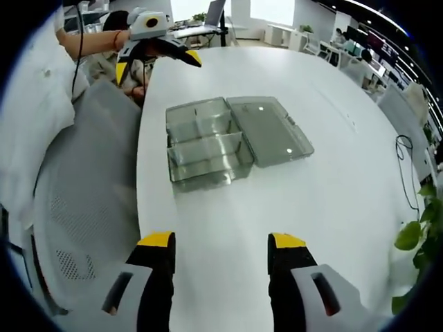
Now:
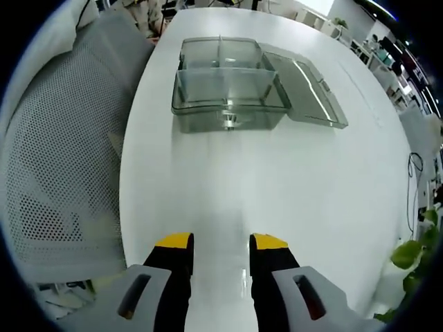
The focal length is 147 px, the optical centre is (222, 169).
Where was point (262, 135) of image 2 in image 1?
[242, 184]
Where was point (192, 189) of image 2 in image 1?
[196, 235]
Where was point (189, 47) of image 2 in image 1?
[172, 116]
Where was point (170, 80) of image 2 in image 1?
[162, 148]
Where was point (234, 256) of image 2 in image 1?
[237, 277]
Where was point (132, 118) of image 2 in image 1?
[139, 185]
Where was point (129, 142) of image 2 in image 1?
[141, 205]
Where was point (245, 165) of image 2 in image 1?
[232, 210]
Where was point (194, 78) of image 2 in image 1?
[181, 152]
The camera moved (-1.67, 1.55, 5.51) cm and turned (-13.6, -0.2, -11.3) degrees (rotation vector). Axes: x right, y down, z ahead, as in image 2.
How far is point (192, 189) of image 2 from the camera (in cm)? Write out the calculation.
Same point in image 1: (196, 235)
Lens distortion: too large to triangulate
Depth by eye ≈ 14.4 cm
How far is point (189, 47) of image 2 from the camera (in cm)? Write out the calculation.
Same point in image 1: (172, 116)
Lens distortion: too large to triangulate
Depth by eye ≈ 16.4 cm
